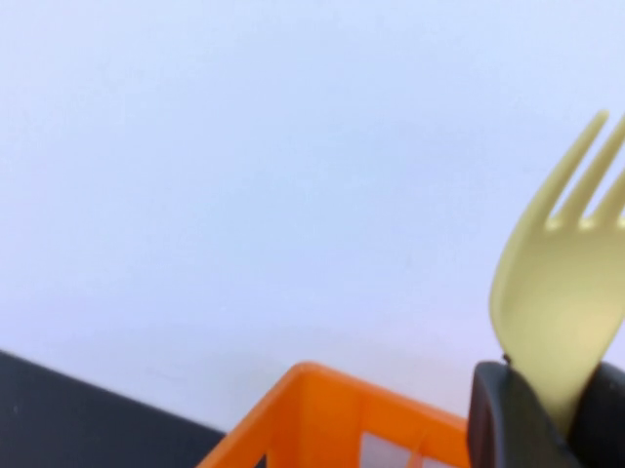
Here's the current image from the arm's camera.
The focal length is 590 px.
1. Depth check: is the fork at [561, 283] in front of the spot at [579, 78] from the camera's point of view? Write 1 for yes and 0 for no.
1
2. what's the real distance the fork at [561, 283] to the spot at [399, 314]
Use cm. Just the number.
21.3
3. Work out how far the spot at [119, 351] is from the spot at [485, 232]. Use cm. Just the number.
30.1
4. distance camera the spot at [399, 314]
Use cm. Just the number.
34.2
